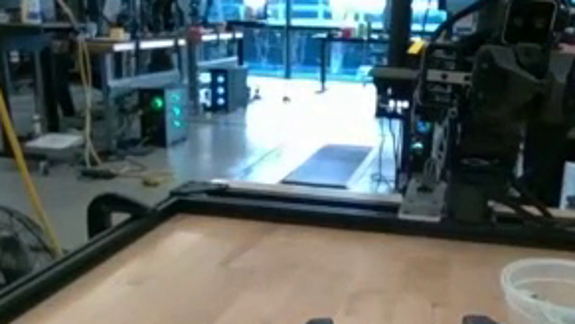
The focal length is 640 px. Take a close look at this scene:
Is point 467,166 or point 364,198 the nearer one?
point 467,166

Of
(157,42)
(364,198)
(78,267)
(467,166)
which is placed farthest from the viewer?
(157,42)

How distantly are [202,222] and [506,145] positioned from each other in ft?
1.223

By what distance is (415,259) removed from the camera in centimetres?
67.3

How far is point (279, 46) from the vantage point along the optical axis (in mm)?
5483

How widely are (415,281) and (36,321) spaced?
0.345 m

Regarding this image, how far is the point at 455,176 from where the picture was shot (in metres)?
0.752

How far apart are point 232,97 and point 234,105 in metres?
0.102

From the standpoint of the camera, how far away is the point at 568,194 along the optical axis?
1145 millimetres

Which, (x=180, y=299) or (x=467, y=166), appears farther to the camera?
(x=467, y=166)

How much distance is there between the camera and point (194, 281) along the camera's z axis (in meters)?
0.612

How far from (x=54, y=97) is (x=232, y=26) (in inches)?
60.50

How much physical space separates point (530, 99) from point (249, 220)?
0.388 meters

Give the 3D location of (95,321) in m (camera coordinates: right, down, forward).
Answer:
(-0.158, 0.133, 0.532)

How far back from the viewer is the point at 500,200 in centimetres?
75.0

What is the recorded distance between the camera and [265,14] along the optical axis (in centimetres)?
548.3

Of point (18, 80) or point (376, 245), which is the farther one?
point (18, 80)

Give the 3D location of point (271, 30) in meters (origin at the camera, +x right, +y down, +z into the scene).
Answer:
(-0.119, -1.079, 5.481)

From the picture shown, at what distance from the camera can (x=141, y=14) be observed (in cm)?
531.3

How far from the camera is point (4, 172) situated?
14.322 ft

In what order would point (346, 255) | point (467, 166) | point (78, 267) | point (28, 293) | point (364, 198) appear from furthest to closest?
point (364, 198) > point (467, 166) > point (346, 255) > point (78, 267) > point (28, 293)

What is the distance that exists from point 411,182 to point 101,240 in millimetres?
393

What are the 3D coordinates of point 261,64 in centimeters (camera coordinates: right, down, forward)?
(-20.6, -81.6, 557.6)
